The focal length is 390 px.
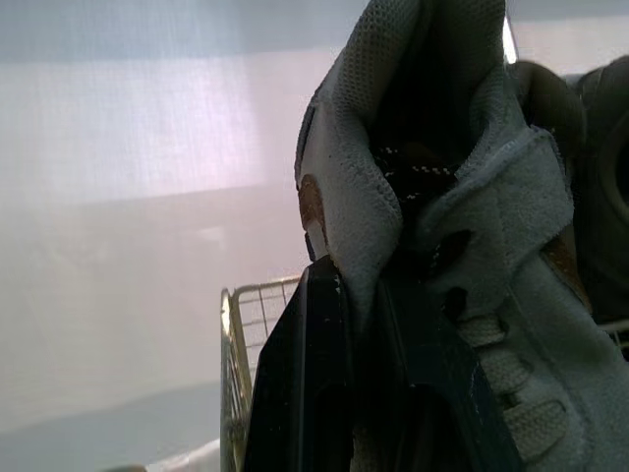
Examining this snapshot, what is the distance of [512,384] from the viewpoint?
0.082m

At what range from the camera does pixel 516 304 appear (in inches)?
3.28

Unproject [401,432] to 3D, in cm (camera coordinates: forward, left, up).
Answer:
(6.2, -1.4, -3.2)

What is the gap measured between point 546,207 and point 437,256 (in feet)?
0.086

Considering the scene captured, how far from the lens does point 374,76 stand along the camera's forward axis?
7.7 centimetres

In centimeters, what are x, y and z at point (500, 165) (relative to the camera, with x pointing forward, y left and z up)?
(7.8, -3.8, 1.4)

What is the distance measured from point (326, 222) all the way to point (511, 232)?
0.125ft

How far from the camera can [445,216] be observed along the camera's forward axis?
3.07 inches

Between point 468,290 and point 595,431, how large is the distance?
39 millimetres

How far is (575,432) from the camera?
79 millimetres

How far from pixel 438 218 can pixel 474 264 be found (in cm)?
1.3

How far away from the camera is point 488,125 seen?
0.271 feet

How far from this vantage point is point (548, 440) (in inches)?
3.06

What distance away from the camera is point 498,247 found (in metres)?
0.079

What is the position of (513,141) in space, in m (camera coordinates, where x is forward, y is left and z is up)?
(0.082, -0.042, 0.020)

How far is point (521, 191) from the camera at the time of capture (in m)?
0.080

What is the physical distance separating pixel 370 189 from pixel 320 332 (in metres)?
0.028
